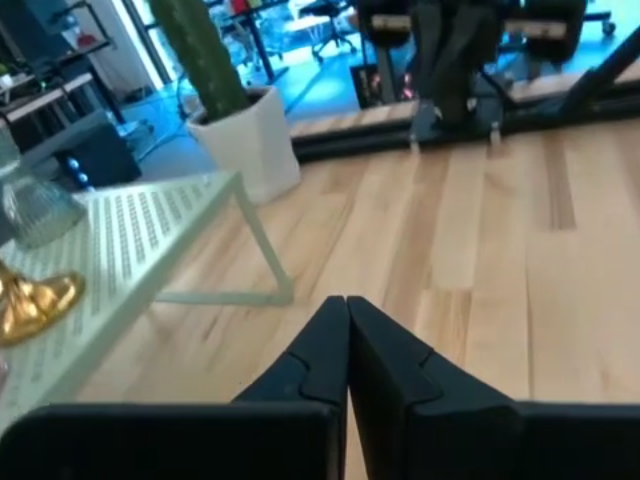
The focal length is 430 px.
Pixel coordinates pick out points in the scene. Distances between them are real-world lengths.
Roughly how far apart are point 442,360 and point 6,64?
15.988 feet

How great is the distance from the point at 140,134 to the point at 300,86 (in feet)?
6.004

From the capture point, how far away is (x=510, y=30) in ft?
1.277

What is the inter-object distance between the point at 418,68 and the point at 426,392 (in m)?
0.394

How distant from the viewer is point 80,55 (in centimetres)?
419.1

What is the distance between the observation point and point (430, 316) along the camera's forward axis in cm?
39.0

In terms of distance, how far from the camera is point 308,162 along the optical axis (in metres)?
0.754

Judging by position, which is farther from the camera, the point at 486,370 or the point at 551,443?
the point at 486,370

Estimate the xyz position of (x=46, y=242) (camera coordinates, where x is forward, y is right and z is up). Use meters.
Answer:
(0.385, -0.250, -0.002)

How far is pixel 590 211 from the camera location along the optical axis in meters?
0.436

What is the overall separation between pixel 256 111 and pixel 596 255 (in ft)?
1.421

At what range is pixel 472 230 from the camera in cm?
46.9

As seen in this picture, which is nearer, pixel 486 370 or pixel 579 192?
pixel 486 370

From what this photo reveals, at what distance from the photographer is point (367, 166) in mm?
669

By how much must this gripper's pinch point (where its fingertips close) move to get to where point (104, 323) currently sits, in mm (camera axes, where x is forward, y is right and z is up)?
(142, -135, -29)

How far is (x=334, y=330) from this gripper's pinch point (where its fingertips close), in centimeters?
2.6

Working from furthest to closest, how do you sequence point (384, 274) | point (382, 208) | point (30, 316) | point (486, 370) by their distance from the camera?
point (382, 208) > point (384, 274) > point (486, 370) > point (30, 316)

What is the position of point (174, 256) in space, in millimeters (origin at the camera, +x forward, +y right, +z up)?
(305, -104, -12)

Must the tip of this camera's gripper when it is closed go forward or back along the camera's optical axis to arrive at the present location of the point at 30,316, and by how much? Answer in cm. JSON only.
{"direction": "forward", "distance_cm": 16.5}

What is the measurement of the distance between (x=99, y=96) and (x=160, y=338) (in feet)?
15.689

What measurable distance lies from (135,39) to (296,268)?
17.113ft

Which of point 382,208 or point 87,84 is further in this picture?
point 87,84

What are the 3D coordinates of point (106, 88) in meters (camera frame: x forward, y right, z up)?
(4.529, -2.284, 1.614)

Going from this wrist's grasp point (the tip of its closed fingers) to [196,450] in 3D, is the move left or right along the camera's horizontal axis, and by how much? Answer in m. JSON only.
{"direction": "left", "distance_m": 0.017}

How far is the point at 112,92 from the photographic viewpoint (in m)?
4.694

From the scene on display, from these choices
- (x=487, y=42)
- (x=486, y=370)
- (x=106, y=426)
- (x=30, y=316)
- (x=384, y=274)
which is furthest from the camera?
(x=384, y=274)

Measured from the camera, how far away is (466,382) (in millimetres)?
65
